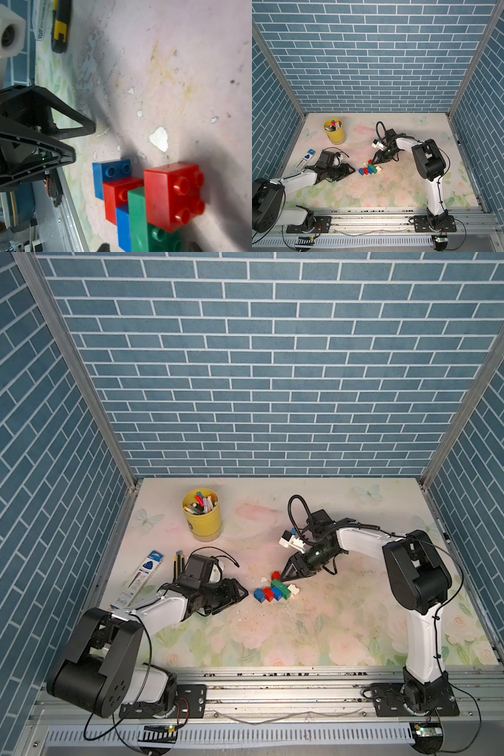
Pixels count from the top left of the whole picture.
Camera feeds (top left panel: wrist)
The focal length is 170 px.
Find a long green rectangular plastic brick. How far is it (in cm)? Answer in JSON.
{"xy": [138, 227], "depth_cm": 11.1}
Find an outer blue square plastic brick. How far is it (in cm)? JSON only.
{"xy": [110, 170], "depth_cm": 15.3}
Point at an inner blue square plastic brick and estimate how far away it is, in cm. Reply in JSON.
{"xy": [123, 231], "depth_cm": 12.9}
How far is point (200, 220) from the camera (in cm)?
11.4
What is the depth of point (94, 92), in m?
0.216
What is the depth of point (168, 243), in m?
0.114
